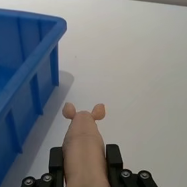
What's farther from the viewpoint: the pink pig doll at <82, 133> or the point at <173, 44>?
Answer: point at <173, 44>
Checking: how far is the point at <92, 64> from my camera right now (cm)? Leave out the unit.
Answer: 33.3
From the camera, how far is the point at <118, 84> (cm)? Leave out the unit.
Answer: 30.6
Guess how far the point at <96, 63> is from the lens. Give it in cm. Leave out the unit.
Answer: 33.4
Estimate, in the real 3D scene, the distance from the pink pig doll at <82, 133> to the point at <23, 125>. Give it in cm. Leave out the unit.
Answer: 7.2
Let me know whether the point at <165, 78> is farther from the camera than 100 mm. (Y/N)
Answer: Y
